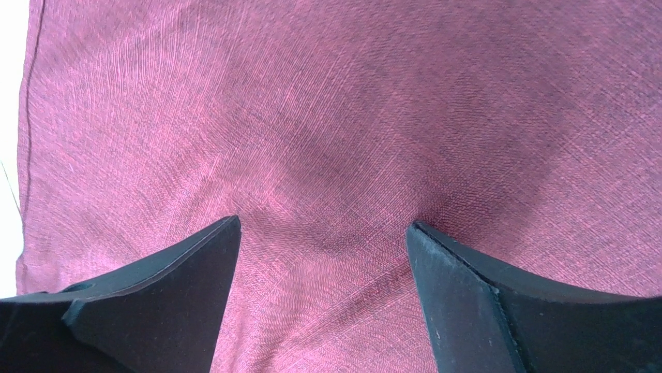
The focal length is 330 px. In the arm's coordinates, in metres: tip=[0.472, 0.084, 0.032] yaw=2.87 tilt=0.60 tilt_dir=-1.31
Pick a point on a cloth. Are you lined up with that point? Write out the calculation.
Cloth: pixel (336, 118)
Going straight down, the gripper lands at: (334, 211)
Error right in the image ≈ 0.002 m
Error up in the image ≈ 0.045 m
Image right, in the arm's axes = (cos(yaw), sin(yaw)) = (cos(2.87), sin(2.87)) = (-0.963, 0.268)
Image up, in the arm's axes = (-sin(yaw), cos(yaw)) = (-0.268, -0.963)
Move = error right * image right + error up * image up = 0.002 * (-0.963, 0.268) + 0.045 * (-0.268, -0.963) = (-0.014, -0.043) m
Target = tip + move = (0.472, 0.084) + (-0.014, -0.043) = (0.458, 0.041) m
Distance to move = sqrt((-0.014)^2 + (-0.043)^2) = 0.045 m
Lined up (within 0.02 m)? 0.045 >= 0.02, so no
